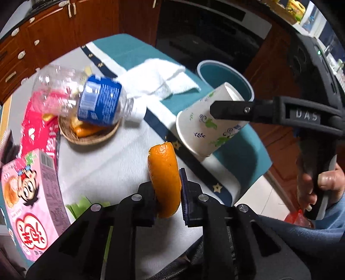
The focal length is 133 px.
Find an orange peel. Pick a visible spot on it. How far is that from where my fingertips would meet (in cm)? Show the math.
Where the fingertips would meet: at (168, 174), depth ~ 13.1 cm
Orange peel: at (165, 179), depth ~ 7.1 cm
Ahead = object depth - fingertip depth = 7.1 - 13.1 = -6.0 cm
Right of the fingertips ~ -0.2 cm
Down from the fingertips ~ -1.3 cm
Distance = sqrt(ahead**2 + right**2 + down**2) = sqrt((-6.0)**2 + (-0.2)**2 + (-1.3)**2) = 6.1 cm
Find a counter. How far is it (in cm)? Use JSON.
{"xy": [112, 163], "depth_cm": 17.1}
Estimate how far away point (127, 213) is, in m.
0.062
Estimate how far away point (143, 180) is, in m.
0.169
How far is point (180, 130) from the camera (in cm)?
16.8
